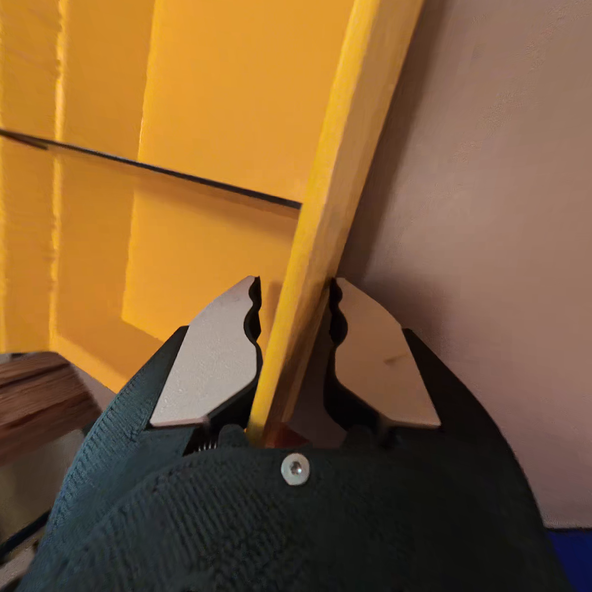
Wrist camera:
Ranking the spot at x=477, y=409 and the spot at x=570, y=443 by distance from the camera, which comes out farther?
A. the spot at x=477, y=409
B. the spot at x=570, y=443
B
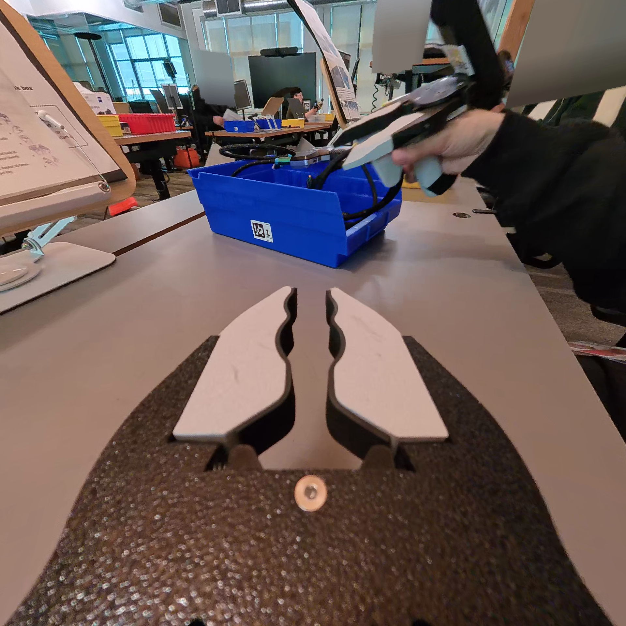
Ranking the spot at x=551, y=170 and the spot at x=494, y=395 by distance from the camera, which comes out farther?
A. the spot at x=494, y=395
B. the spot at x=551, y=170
B
